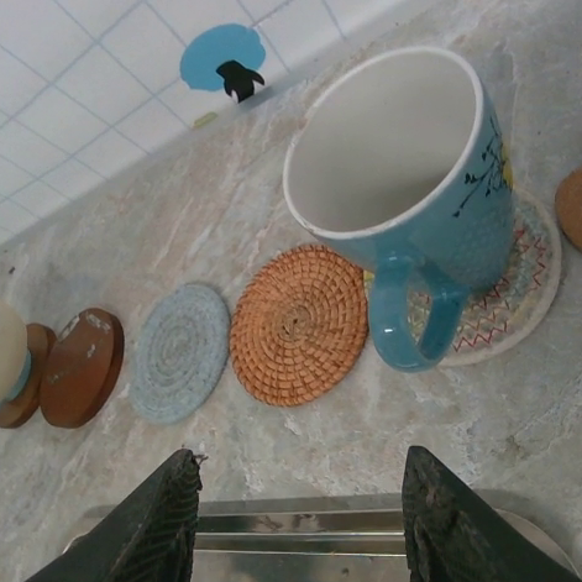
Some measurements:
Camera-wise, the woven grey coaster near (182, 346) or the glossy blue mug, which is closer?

the glossy blue mug

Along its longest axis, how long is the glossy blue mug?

approximately 4.4 in

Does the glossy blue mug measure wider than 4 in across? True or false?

false

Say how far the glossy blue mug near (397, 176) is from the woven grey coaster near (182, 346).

approximately 8.2 in

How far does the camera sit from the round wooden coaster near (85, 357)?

approximately 16.8 in

